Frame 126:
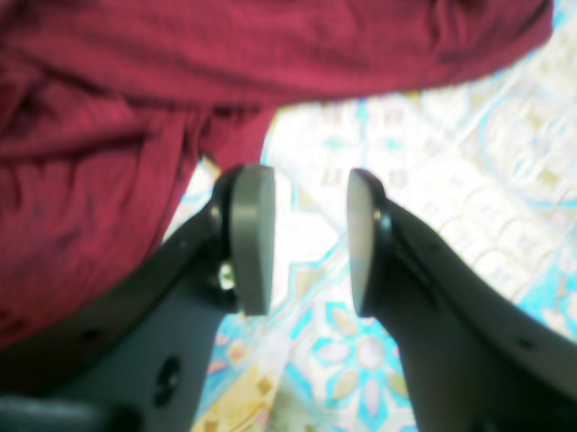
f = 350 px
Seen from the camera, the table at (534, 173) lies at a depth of 22.5 centimetres.
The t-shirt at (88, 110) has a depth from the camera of 23.7 centimetres.
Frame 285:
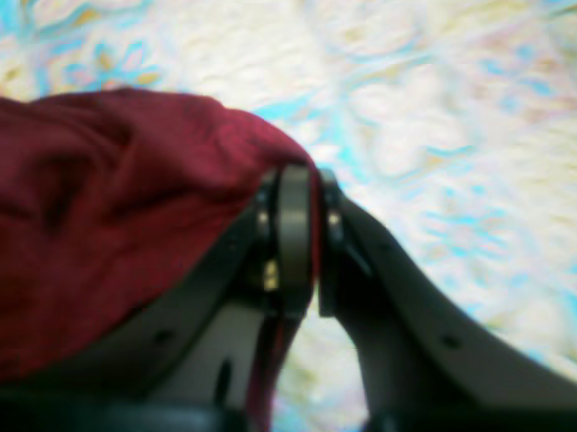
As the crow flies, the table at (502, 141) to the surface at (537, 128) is 3.1 centimetres.
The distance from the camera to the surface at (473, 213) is 21.9 centimetres.
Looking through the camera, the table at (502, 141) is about 23.2 centimetres away.
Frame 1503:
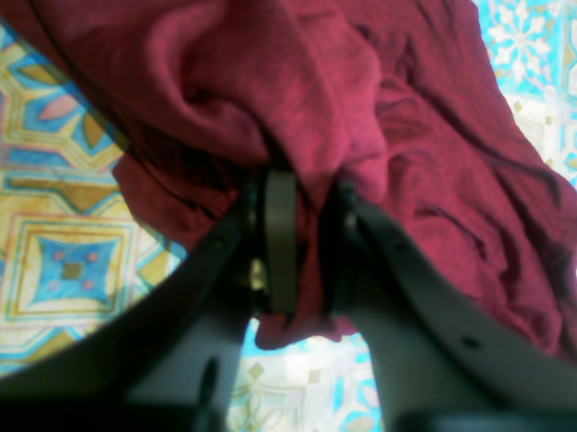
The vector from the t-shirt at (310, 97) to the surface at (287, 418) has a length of 16.8 centimetres.
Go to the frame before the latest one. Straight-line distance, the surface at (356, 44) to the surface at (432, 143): 8.7 centimetres.
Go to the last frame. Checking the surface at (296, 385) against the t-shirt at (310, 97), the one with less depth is the t-shirt at (310, 97).
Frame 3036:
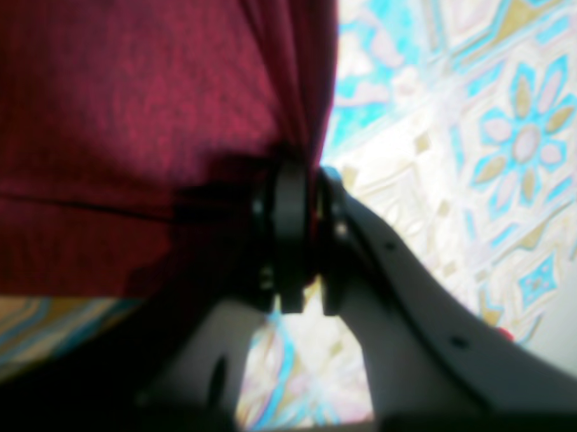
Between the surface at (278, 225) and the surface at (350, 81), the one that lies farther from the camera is the surface at (350, 81).
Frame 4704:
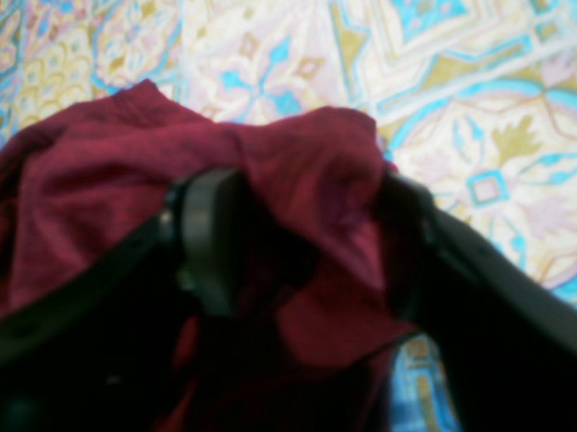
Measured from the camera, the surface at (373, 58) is 15.9 centimetres away.
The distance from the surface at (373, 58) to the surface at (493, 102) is 5.7 centimetres.
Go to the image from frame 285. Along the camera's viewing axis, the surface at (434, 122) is 23.1 centimetres out.
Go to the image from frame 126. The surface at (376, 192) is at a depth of 9.4 centimetres.
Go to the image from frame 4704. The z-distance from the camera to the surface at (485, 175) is 12.9 centimetres.
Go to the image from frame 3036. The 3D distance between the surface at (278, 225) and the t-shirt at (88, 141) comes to 5.2 centimetres.
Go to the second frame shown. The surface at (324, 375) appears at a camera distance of 19.3 centimetres.
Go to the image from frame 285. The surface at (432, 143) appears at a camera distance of 22.8 centimetres.
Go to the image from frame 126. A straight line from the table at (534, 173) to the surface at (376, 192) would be 19.4 centimetres long.
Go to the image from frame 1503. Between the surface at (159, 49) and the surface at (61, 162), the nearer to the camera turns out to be the surface at (159, 49).
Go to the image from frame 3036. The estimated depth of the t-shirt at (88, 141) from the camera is 9.0 centimetres.
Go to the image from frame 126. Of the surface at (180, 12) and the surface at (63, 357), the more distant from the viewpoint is the surface at (180, 12).
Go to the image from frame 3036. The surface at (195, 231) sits 10.5 centimetres from the camera.
